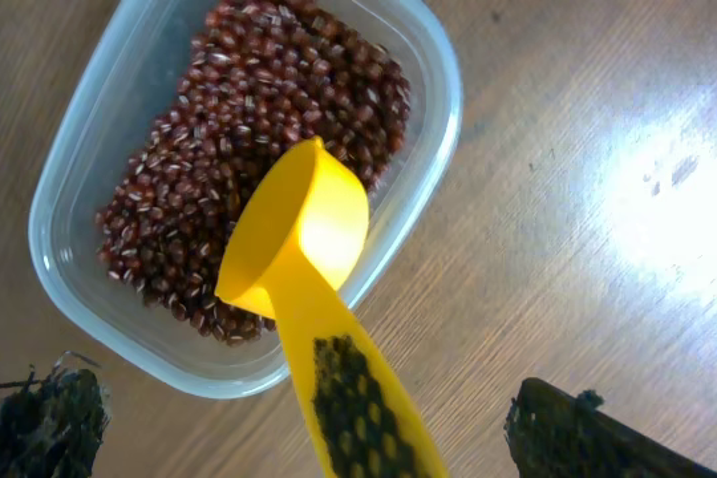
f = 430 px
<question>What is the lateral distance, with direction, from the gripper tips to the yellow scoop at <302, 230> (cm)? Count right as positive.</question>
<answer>-0.3</answer>
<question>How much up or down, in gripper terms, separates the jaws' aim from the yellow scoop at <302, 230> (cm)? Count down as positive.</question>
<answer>-2.1</answer>
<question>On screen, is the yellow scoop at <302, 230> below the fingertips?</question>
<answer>no</answer>
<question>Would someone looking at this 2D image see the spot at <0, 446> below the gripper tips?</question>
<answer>yes</answer>
